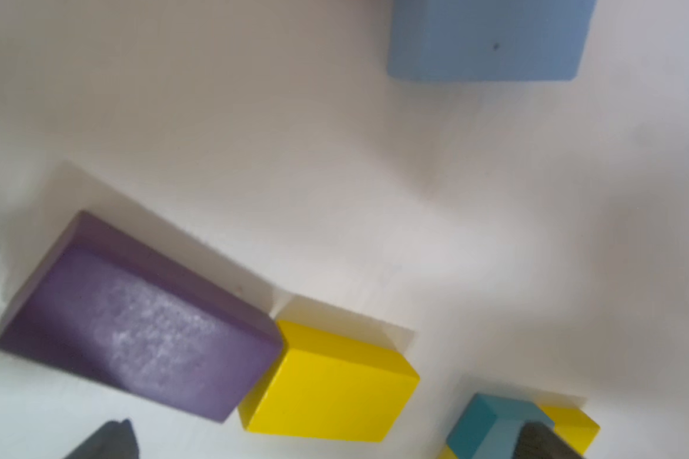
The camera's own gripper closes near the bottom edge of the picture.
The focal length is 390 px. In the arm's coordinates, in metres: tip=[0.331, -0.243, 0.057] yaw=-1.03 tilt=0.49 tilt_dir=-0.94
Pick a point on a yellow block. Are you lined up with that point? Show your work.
Yellow block: at (336, 388)
Spot straight below the gripper: (286, 372)
Gap right in the picture ~ 0.016 m
Gap up in the picture ~ -0.013 m
Picture right, in the arm's axes = (cos(yaw), sin(yaw)) = (cos(-1.03), sin(-1.03)) = (0.515, -0.857)
Picture up, in the arm's axes = (-sin(yaw), cos(yaw)) = (0.857, 0.515)
Move = gap right * picture right + gap up * picture up = 0.016 * (0.515, -0.857) + (-0.013) * (0.857, 0.515) = (-0.003, -0.020) m
Target = tip + move = (0.331, -0.243) + (-0.003, -0.020) = (0.328, -0.263) m
Distance to move = sqrt((-0.003)**2 + (-0.020)**2) = 0.02022 m
Lined up (within 0.02 m)? 0.02022 >= 0.02, so no
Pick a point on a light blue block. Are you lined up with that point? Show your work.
Light blue block: at (493, 13)
Spot straight below the gripper: (286, 372)
Gap right in the picture ~ 0.060 m
Gap up in the picture ~ 0.089 m
Picture right, in the arm's axes = (cos(yaw), sin(yaw)) = (cos(-1.03), sin(-1.03)) = (0.515, -0.857)
Picture up, in the arm's axes = (-sin(yaw), cos(yaw)) = (0.857, 0.515)
Move = gap right * picture right + gap up * picture up = 0.060 * (0.515, -0.857) + 0.089 * (0.857, 0.515) = (0.107, -0.006) m
Target = tip + move = (0.331, -0.243) + (0.107, -0.006) = (0.438, -0.249) m
Distance to move = sqrt(0.107**2 + (-0.006)**2) = 0.107 m
Lined up (within 0.02 m)? 0.107 >= 0.02, so no
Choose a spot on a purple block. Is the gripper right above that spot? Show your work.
Purple block: at (113, 315)
Spot straight below the gripper: (286, 372)
Gap right in the picture ~ -0.040 m
Gap up in the picture ~ 0.031 m
Picture right, in the arm's axes = (cos(yaw), sin(yaw)) = (cos(-1.03), sin(-1.03)) = (0.515, -0.857)
Picture up, in the arm's axes = (-sin(yaw), cos(yaw)) = (0.857, 0.515)
Move = gap right * picture right + gap up * picture up = -0.040 * (0.515, -0.857) + 0.031 * (0.857, 0.515) = (0.006, 0.050) m
Target = tip + move = (0.331, -0.243) + (0.006, 0.050) = (0.337, -0.193) m
Distance to move = sqrt(0.006**2 + 0.050**2) = 0.050 m
Lined up (within 0.02 m)? 0.050 >= 0.02, so no
